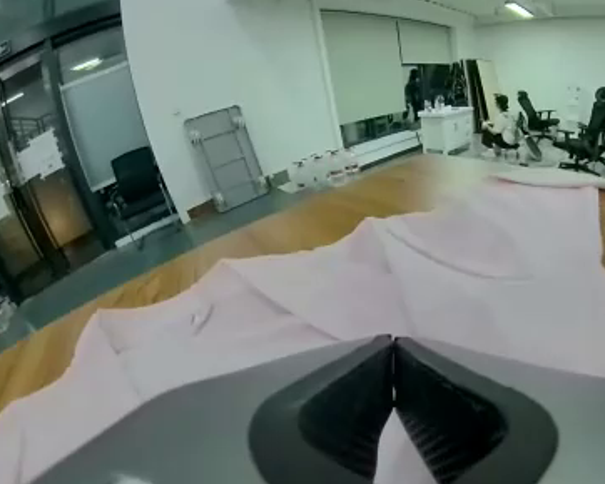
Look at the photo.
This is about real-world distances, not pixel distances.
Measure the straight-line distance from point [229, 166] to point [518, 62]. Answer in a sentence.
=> Point [518, 62] lies at a distance from point [229, 166] of about 6.09 m.
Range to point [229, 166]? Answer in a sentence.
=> From the viewpoint of this photo, point [229, 166] is 2.98 m away.
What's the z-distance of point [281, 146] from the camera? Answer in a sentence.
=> Point [281, 146] appears at a camera distance of 3.25 m.
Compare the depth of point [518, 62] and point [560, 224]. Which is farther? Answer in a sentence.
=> Of point [518, 62] and point [560, 224], the one with the larger depth is point [518, 62].
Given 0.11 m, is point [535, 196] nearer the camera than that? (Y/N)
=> N
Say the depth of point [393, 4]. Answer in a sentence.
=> From the lens, point [393, 4] is about 2.99 m away.
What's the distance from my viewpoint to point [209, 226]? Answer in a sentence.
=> Judging by eye, point [209, 226] is 2.83 m from the camera.
